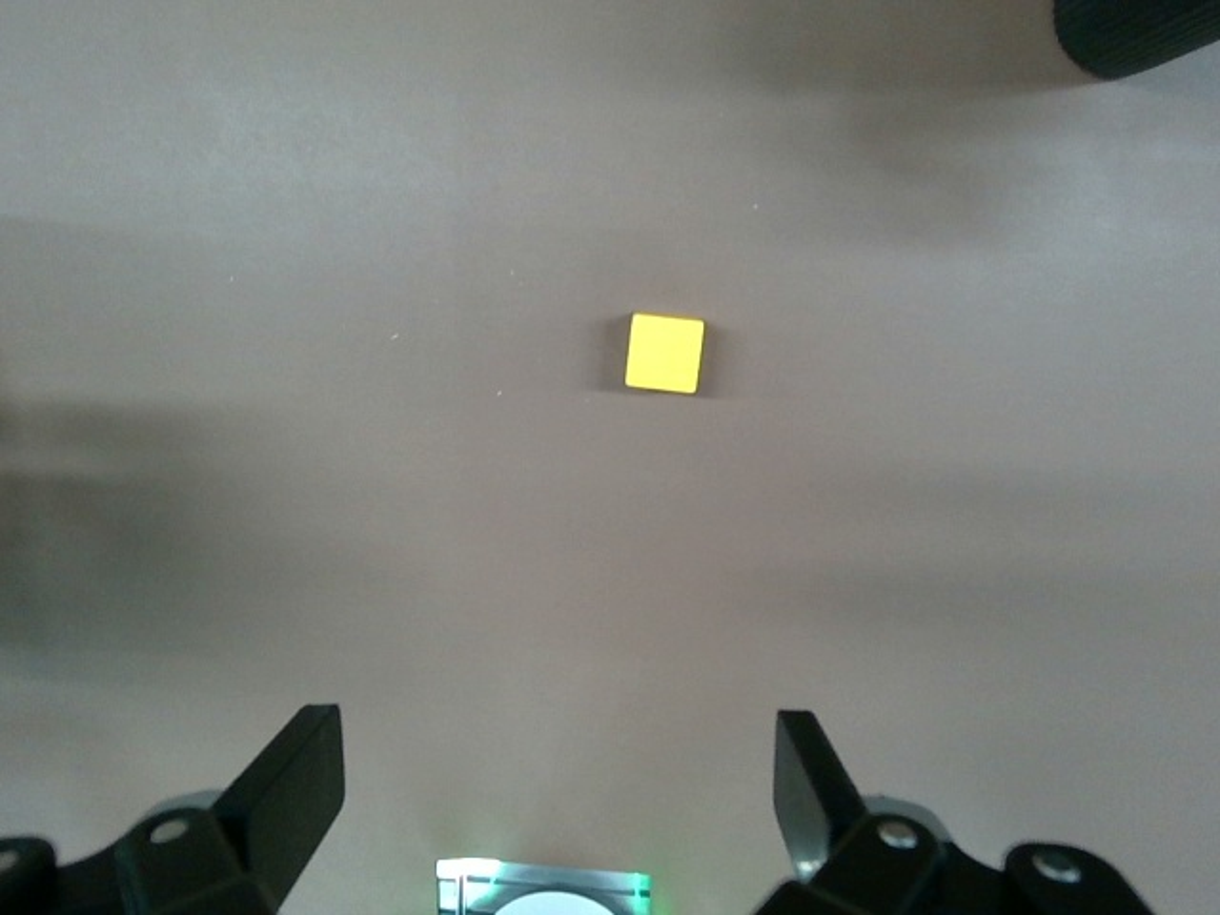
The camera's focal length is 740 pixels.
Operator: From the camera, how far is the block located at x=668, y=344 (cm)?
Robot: 51.3 centimetres
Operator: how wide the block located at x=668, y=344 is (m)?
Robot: 0.051 metres
